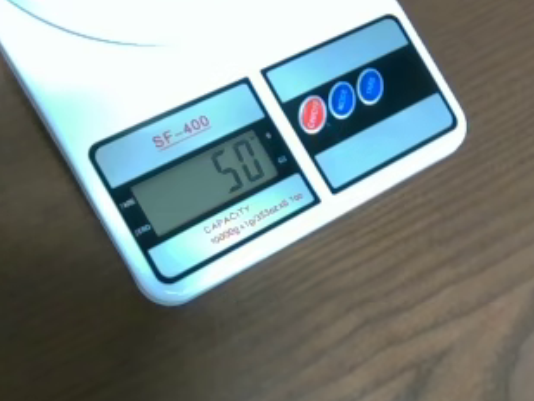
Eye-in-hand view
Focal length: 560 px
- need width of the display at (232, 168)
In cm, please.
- 2.0 cm.
